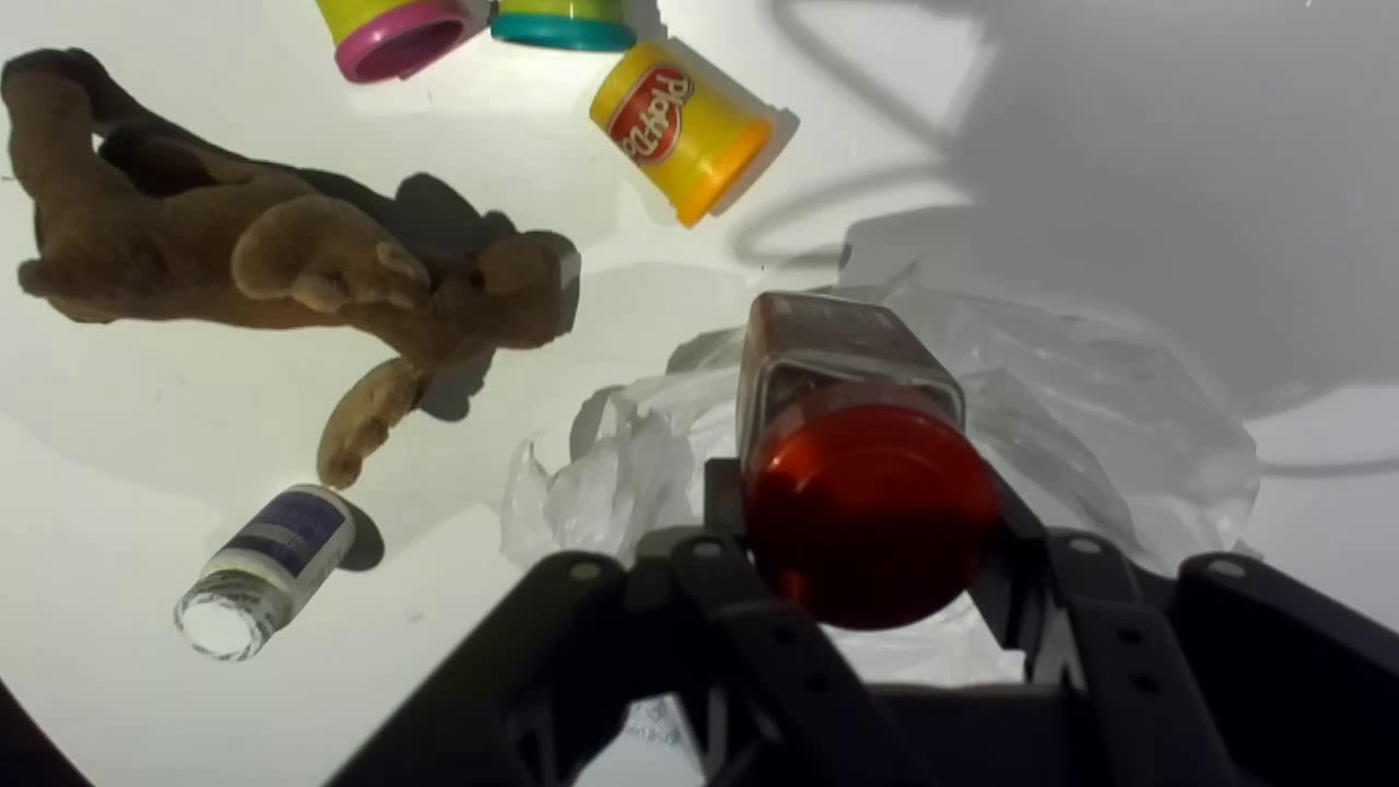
Could you tell me the width of the red-lidded jar at [867, 477]?
1) 0.08 m
2) 0.04 m
3) 0.29 m
4) 0.15 m
Answer:
2)
